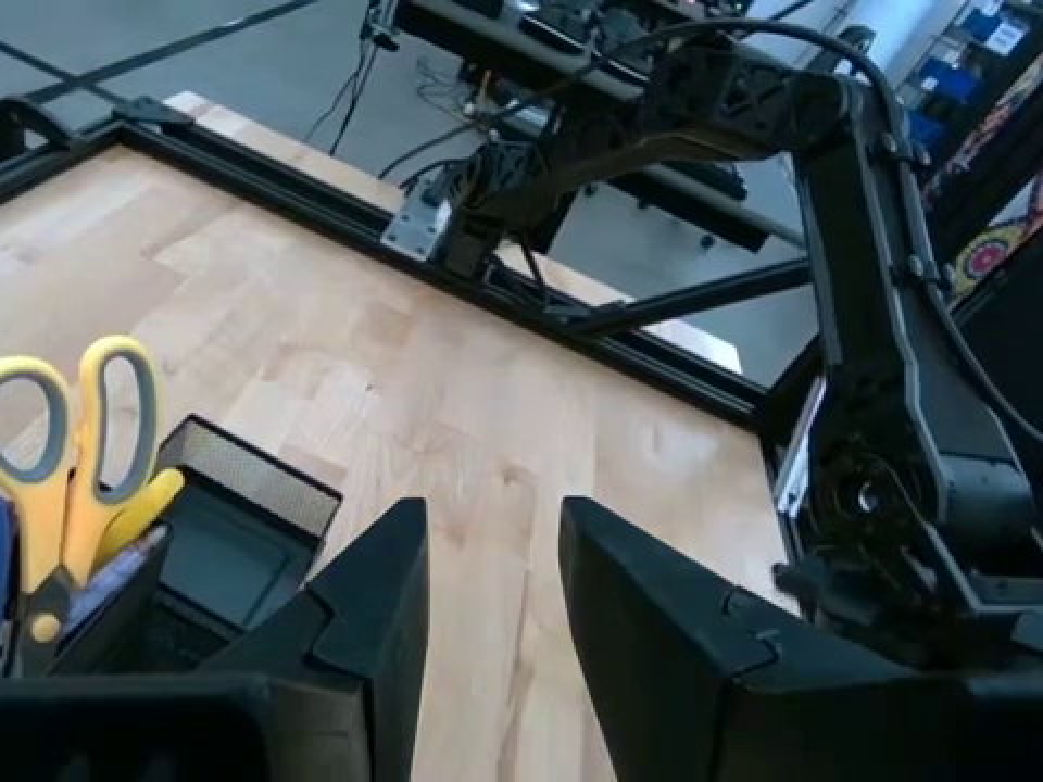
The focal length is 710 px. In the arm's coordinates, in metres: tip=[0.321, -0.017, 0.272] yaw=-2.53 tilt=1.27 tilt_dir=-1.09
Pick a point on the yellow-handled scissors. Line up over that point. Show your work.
Yellow-handled scissors: pixel (66, 507)
Going straight down, the gripper lands: below the picture
Offset right in the picture ≈ -0.093 m
Offset up in the picture ≈ 0.109 m
Picture right, in the arm's axes = (cos(yaw), sin(yaw)) = (cos(-2.53), sin(-2.53)) = (-0.819, -0.574)
Picture up, in the arm's axes = (-sin(yaw), cos(yaw)) = (0.574, -0.819)
Move = offset right · picture right + offset up · picture up = -0.093 · (-0.819, -0.574) + 0.109 · (0.574, -0.819) = (0.139, -0.036) m
Goal = tip + move = (0.321, -0.017) + (0.139, -0.036) = (0.460, -0.053) m
Distance to move = √(0.139² + (-0.036)²) = 0.144 m
Lined up already (within 0.02 m)? 0.144 ≥ 0.02, so no
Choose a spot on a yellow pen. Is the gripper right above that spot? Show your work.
Yellow pen: pixel (153, 498)
Going straight down, the gripper lands: below the picture
Offset right in the picture ≈ -0.064 m
Offset up in the picture ≈ 0.119 m
Picture right, in the arm's axes = (cos(yaw), sin(yaw)) = (cos(-2.53), sin(-2.53)) = (-0.819, -0.574)
Picture up, in the arm's axes = (-sin(yaw), cos(yaw)) = (0.574, -0.819)
Move = offset right · picture right + offset up · picture up = -0.064 · (-0.819, -0.574) + 0.119 · (0.574, -0.819) = (0.121, -0.061) m
Goal = tip + move = (0.321, -0.017) + (0.121, -0.061) = (0.442, -0.078) m
Distance to move = √(0.121² + (-0.061)²) = 0.136 m
Lined up (within 0.02 m)? 0.136 ≥ 0.02, so no
